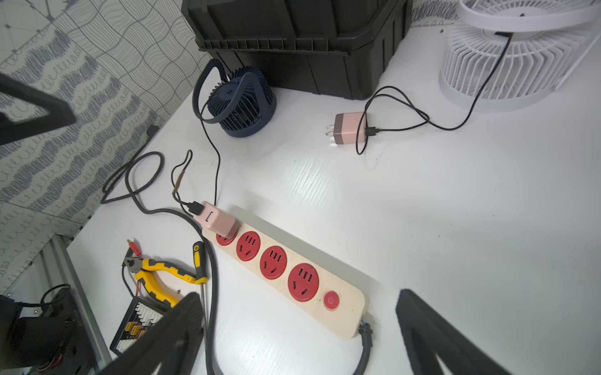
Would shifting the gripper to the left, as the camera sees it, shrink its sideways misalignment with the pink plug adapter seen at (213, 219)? yes
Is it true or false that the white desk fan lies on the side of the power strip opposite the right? false
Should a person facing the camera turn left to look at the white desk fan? yes
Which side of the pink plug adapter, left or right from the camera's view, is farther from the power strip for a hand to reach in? left
